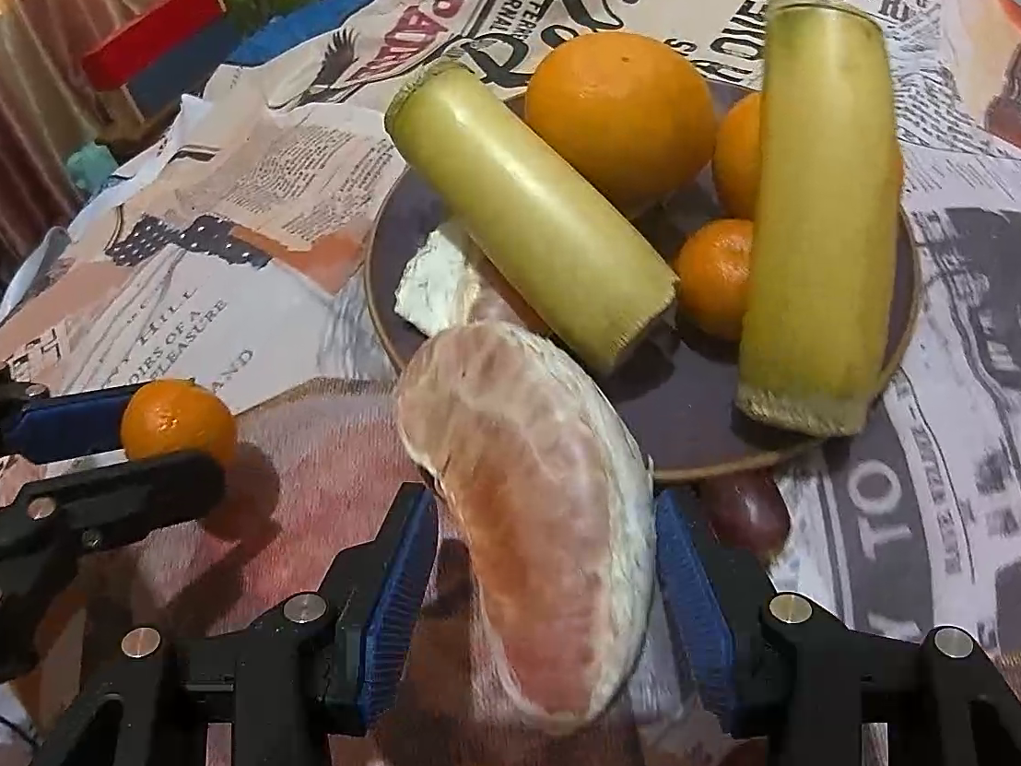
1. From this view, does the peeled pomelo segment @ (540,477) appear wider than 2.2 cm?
yep
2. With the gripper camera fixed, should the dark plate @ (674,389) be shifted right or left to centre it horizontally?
left
